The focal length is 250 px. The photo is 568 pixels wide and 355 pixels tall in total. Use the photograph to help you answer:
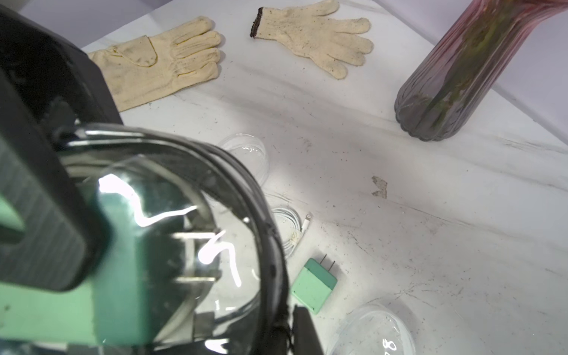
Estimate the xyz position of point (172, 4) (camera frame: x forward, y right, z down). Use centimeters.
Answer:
(51.0, -22.4, -32.3)

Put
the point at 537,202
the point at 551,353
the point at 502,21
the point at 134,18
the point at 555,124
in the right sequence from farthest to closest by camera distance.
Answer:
the point at 134,18 → the point at 555,124 → the point at 537,202 → the point at 551,353 → the point at 502,21

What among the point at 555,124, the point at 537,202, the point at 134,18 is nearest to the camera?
the point at 537,202

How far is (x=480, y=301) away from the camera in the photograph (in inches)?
12.13

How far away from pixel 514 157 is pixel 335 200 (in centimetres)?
28.5

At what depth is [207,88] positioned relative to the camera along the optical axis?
1.413 feet

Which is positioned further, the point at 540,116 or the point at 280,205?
the point at 540,116

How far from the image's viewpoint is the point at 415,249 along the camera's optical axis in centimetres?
33.2

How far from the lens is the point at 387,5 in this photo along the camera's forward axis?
1.685 feet

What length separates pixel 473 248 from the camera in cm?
33.1

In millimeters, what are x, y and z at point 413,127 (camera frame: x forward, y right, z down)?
(379, 196, -70)

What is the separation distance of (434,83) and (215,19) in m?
0.407

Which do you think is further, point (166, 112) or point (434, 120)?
point (166, 112)

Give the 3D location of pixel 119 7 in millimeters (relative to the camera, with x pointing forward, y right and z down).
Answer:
(490, -316, -305)

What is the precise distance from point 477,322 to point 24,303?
1.323 ft

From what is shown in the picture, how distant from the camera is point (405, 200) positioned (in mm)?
356

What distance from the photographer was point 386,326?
0.299m

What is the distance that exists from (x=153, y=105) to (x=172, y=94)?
0.116 feet

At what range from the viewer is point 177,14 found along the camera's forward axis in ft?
1.636

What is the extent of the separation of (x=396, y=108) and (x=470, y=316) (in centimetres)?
27.7

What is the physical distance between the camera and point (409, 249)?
33.1 centimetres

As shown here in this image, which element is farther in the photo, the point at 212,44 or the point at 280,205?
the point at 212,44

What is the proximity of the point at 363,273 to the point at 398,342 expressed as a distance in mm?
80
